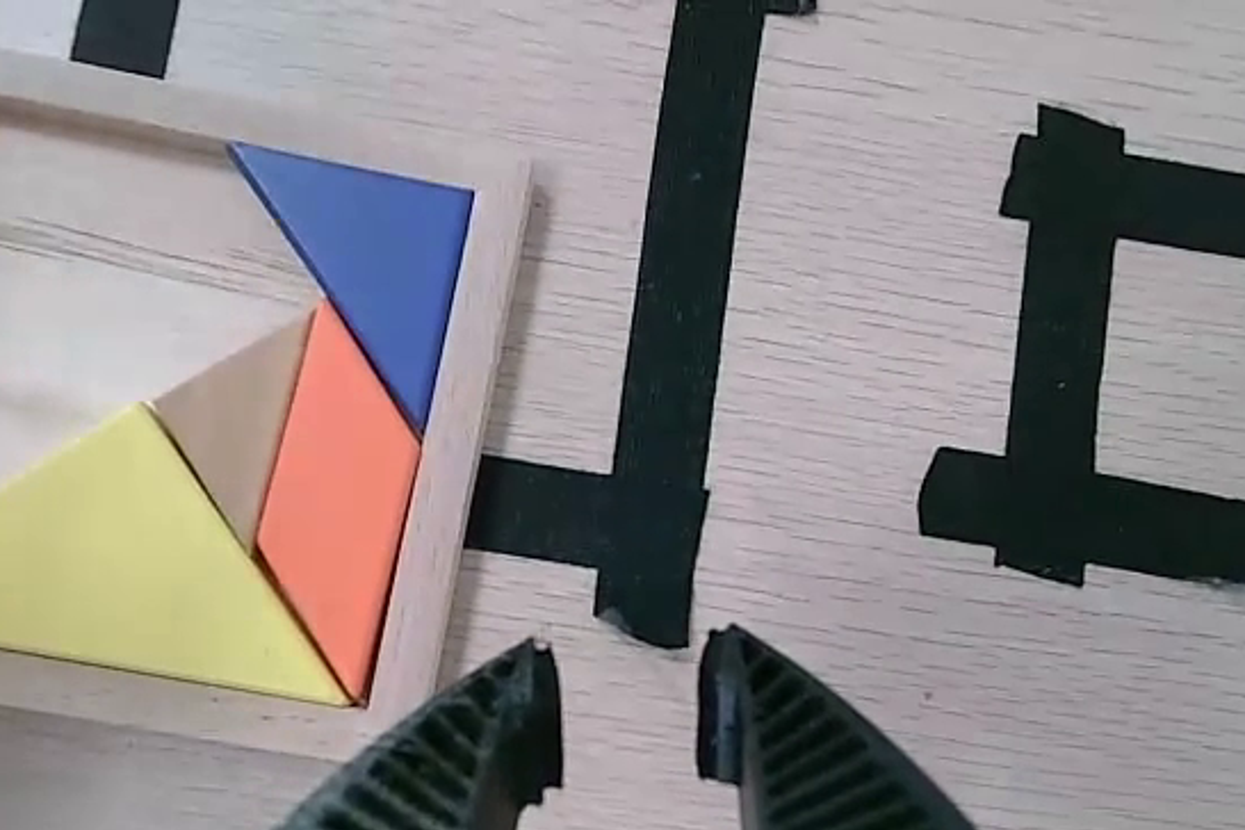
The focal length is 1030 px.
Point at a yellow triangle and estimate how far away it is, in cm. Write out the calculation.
Position in the image: (101, 559)
Edge pixels: (123, 669), (163, 430)
Size in pixels = √((163 − 123)² + (669 − 430)²) = 242 px
Physical size ≈ 4.4 cm
Distance from the camera = focal length × physical size ÷ size in pixels = 1030 × 4.4 ÷ 242 = 18.7 cm
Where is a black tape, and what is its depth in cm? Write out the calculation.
Position in the image: (1038, 502)
Edge pixels: (1145, 571), (1197, 167)
Size in pixels = √((1197 − 1145)² + (571 − 167)²) = 407 px
Physical size ≈ 8.7 cm
Distance from the camera = focal length × physical size ÷ size in pixels = 1030 × 8.7 ÷ 407 = 22.0 cm
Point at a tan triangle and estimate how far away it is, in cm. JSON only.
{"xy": [222, 416], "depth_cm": 19.4}
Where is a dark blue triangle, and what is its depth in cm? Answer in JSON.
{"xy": [379, 238], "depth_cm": 20.1}
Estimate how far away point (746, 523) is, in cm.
20.7
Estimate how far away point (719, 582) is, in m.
0.205
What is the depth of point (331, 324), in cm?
19.8
